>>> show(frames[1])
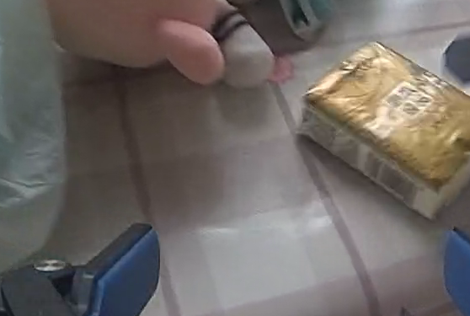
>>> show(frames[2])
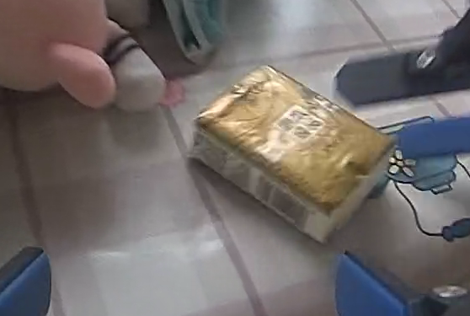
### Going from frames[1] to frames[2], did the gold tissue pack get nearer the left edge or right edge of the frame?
Left edge.

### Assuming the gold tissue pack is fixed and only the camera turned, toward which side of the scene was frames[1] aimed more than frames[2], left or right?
Left.

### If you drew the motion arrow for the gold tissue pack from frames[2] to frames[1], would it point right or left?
Right.

